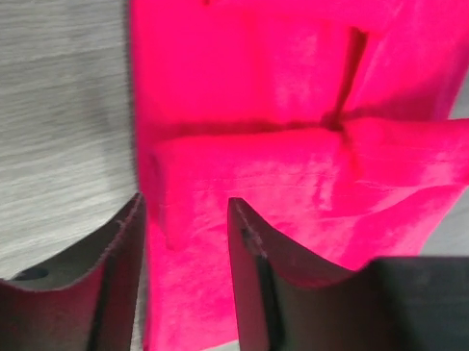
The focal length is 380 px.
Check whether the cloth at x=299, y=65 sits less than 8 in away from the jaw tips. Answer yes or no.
Yes.
